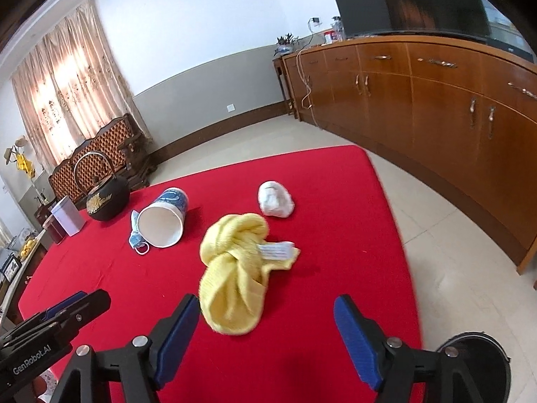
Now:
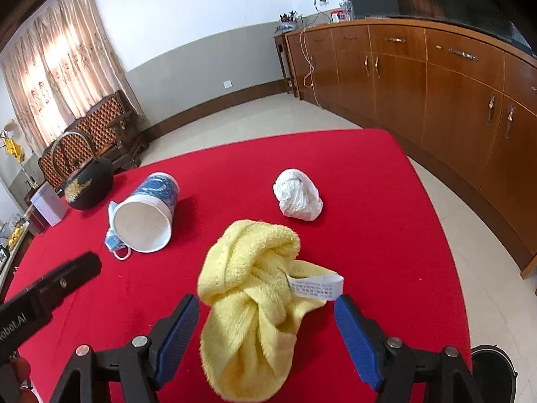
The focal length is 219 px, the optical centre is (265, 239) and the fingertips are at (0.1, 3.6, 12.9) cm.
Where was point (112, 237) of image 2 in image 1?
[135, 236]
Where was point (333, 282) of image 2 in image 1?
[286, 245]
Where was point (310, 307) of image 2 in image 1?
[274, 267]
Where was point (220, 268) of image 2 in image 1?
[213, 238]
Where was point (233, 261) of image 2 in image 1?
[222, 234]
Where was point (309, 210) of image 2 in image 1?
[281, 209]
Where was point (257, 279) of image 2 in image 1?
[237, 245]
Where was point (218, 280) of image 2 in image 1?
[212, 245]
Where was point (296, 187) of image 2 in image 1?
[271, 192]
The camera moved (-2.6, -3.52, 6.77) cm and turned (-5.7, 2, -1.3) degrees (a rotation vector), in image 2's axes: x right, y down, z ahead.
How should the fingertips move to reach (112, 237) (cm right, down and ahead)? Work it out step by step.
Match in image 1: (135, 236)
Lens distortion: large, but it has little effect on this depth
Corrected for the turn = (135, 236) rotated by (5.7, -2, 1.3) degrees = (124, 211)
Parallax in y = 211 - 237 = -26 px
Pixels from centre = 211 - 239 = -28 px
Depth = (focal length × move down - pixels from centre × move ahead) / parallax = (219 × (-3.52) - (-28) × 6.77) / (-26) = (-770.88 - (-189.56)) / (-26) = -581.32 / (-26) = 22.4 cm
Right of the camera ≈ -19.1 cm
Down from the camera ≈ -0.3 cm
Offset = (right, down, depth) - fingertips = (-19.1, -0.3, 22.4) - (0.1, 3.6, 12.9) = (-19.2, -3.9, 9.5) cm
If I closed now, would that point be between the fingertips? no
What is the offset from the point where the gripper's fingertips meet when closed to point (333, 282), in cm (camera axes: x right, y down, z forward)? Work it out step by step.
Match in image 1: (286, 245)
Lens distortion: small
Corrected for the turn = (286, 245) rotated by (5.7, -2, 1.3) degrees = (278, 224)
Parallax in y = 224 - 282 = -58 px
Pixels from centre = 224 - 239 = -15 px
Depth = (focal length × move down - pixels from centre × move ahead) / parallax = (219 × (-3.52) - (-15) × 6.77) / (-58) = (-770.88 - (-101.55)) / (-58) = -669.33 / (-58) = 11.5 cm
Right of the camera ≈ 3.7 cm
Down from the camera ≈ 2.4 cm
Offset = (right, down, depth) - fingertips = (3.7, 2.4, 11.5) - (0.1, 3.6, 12.9) = (3.6, -1.2, -1.4) cm
If I closed now, would that point be between the fingertips? maybe
